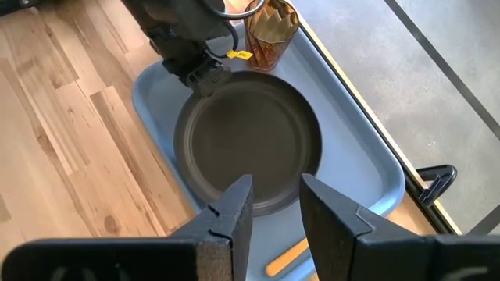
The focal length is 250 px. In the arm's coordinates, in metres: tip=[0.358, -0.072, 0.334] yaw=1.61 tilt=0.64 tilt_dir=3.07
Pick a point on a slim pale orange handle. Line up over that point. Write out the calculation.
Slim pale orange handle: pixel (276, 265)
Spot straight below the gripper: (244, 206)
Error right in the image ≈ 0.054 m
Error up in the image ≈ -0.095 m
Image right, in the arm's axes = (cos(yaw), sin(yaw)) = (cos(1.61), sin(1.61)) = (-0.039, 0.999)
Image up, in the arm's axes = (-sin(yaw), cos(yaw)) = (-0.999, -0.039)
Move = error right × image right + error up × image up = 0.054 × (-0.039, 0.999) + (-0.095) × (-0.999, -0.039) = (0.093, 0.058) m
Target = tip + move = (0.358, -0.072) + (0.093, 0.058) = (0.451, -0.014) m
Length of the move = √(0.093² + 0.058²) = 0.110 m
Lined up before moving (within 0.02 m)? 0.110 ≥ 0.02, so no
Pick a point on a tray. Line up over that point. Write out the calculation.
Tray: pixel (360, 168)
Spot straight below the gripper: (244, 206)
Error right in the image ≈ 0.218 m
Error up in the image ≈ 0.070 m
Image right, in the arm's axes = (cos(yaw), sin(yaw)) = (cos(1.61), sin(1.61)) = (-0.039, 0.999)
Image up, in the arm's axes = (-sin(yaw), cos(yaw)) = (-0.999, -0.039)
Move = error right × image right + error up × image up = 0.218 × (-0.039, 0.999) + 0.070 × (-0.999, -0.039) = (-0.078, 0.215) m
Target = tip + move = (0.358, -0.072) + (-0.078, 0.215) = (0.280, 0.143) m
Length of the move = √((-0.078)² + 0.215²) = 0.229 m
Lined up before moving (within 0.02 m)? 0.229 ≥ 0.02, so no
